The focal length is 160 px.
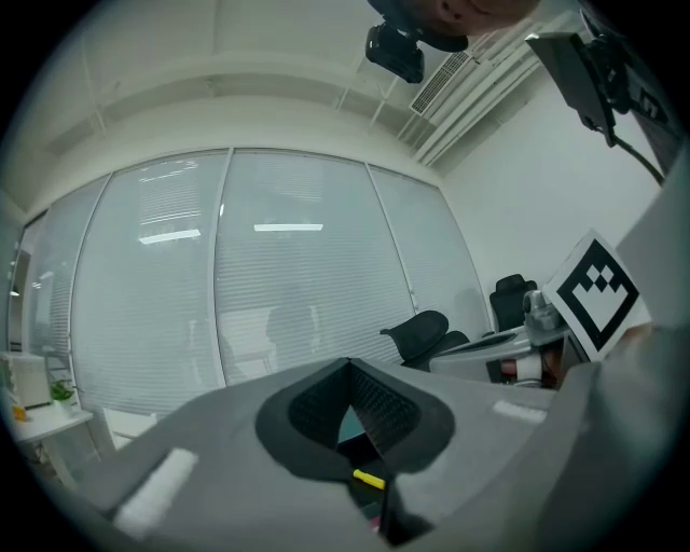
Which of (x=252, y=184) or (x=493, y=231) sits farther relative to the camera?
(x=493, y=231)

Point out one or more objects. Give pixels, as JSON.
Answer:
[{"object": "yellow handle", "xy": [369, 477]}]

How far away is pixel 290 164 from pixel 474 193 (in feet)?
6.416

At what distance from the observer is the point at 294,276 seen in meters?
0.744

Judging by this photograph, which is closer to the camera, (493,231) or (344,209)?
(344,209)

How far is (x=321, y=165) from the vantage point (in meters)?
1.059

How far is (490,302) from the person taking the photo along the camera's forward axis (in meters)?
1.317

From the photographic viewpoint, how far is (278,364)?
597 mm

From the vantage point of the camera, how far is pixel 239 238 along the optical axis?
69.7 centimetres

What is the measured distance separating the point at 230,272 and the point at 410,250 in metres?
1.081

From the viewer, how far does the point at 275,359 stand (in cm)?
60.0

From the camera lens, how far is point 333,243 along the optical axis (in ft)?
2.885

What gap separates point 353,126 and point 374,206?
4.087 feet

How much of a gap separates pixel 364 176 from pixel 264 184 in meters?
0.775

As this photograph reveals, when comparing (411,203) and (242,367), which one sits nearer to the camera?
(242,367)

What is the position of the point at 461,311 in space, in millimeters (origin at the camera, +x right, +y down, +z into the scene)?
(931, 289, 1128)

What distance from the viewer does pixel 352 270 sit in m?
0.869

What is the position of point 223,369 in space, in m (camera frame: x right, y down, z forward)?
(-0.489, 0.378, 0.507)
